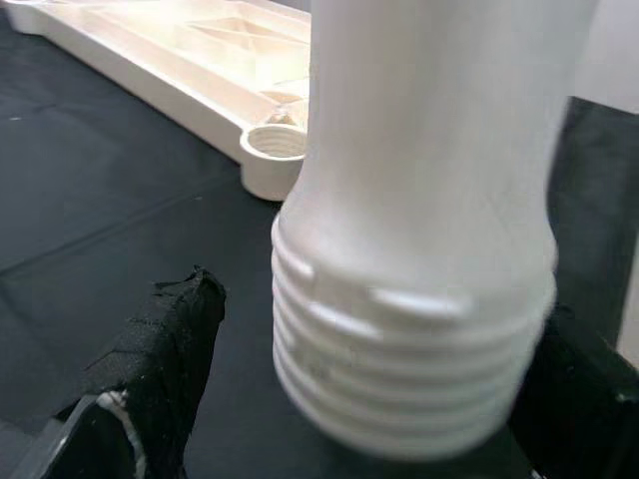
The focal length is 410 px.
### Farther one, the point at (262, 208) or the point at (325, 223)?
The point at (262, 208).

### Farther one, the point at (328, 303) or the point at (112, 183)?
The point at (112, 183).

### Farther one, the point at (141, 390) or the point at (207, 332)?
The point at (207, 332).

